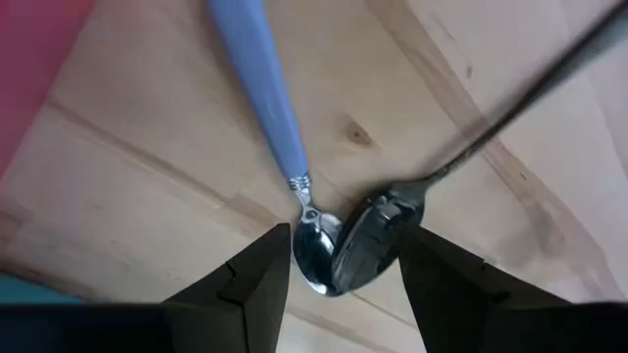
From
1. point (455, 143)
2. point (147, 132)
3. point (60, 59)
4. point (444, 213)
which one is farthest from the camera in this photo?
point (444, 213)

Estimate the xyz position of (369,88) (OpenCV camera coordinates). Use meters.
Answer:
(0.022, -0.039, 0.134)

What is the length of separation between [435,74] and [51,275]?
0.750 ft

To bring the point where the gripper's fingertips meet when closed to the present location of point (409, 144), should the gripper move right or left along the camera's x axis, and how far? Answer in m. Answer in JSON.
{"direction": "right", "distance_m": 0.035}

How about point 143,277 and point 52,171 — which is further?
point 143,277

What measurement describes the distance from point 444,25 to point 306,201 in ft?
0.325

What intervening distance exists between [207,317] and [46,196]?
0.154 meters

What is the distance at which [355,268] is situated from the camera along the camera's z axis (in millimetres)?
170

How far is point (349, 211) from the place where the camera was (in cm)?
17.5

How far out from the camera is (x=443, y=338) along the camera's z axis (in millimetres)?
76

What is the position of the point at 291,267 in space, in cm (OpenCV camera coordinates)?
(-1.6, 5.5, 19.9)

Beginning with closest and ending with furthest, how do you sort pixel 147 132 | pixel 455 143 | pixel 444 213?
1. pixel 147 132
2. pixel 455 143
3. pixel 444 213

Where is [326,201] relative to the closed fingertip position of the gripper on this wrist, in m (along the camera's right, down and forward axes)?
(-0.005, -0.008, 0.060)

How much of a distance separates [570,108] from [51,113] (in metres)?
0.229

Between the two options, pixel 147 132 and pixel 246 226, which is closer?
pixel 147 132

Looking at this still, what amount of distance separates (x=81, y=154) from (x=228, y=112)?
68mm

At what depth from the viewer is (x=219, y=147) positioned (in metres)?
0.143

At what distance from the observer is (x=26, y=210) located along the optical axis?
152 mm

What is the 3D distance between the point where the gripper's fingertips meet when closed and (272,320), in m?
0.041

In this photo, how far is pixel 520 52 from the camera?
5.19 inches

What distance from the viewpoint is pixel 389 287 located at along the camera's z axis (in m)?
0.225

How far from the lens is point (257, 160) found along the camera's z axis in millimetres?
149

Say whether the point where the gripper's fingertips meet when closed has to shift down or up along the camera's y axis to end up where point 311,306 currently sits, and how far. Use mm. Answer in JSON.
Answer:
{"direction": "down", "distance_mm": 72}

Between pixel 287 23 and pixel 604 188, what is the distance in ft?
0.677

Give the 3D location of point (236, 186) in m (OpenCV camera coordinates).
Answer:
(-0.039, 0.003, 0.157)

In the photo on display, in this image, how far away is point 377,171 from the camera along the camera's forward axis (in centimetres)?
16.1
